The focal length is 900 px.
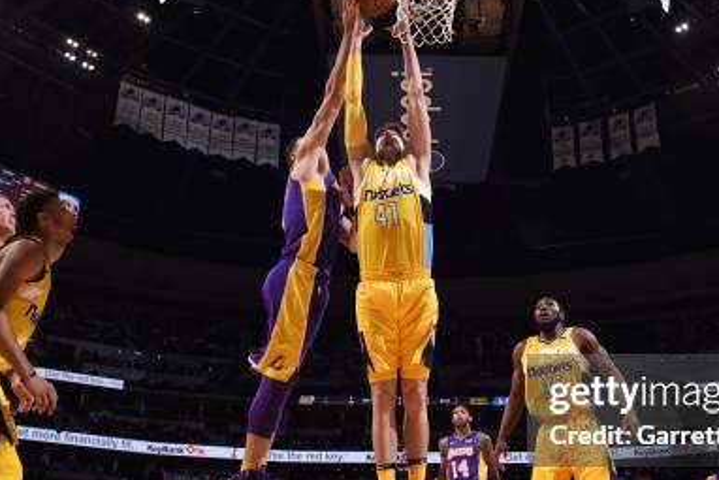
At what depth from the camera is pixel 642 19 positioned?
21.2 m

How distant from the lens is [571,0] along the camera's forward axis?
21.4 meters

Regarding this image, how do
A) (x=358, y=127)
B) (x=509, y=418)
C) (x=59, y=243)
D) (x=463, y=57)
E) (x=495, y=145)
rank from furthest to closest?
(x=495, y=145), (x=463, y=57), (x=509, y=418), (x=358, y=127), (x=59, y=243)

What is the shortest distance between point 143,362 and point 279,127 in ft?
33.2

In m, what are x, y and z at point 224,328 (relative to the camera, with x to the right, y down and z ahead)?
(-4.89, 3.24, 33.19)

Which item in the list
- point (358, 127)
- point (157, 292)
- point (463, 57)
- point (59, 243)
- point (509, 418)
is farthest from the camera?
point (157, 292)

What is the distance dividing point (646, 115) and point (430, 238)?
2124cm

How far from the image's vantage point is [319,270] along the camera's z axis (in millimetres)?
5199

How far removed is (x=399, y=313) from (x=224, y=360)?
27.5 m

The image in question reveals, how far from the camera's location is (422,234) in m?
5.26

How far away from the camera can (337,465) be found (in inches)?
1264

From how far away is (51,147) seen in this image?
86.2 ft

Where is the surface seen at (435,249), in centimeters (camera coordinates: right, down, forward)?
(264, 33, 3094)

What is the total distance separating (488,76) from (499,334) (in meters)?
17.8

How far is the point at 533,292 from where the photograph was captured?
31.1m

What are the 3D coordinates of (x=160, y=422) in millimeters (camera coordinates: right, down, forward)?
(-6610, 6110, 30373)

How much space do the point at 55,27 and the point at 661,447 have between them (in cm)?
2118

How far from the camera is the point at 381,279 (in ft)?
17.0

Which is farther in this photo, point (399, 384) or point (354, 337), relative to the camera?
point (354, 337)

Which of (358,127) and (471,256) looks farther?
(471,256)

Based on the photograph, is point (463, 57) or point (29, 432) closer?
point (463, 57)

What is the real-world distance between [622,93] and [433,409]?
12.6 m

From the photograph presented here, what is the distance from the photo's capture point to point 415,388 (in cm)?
509
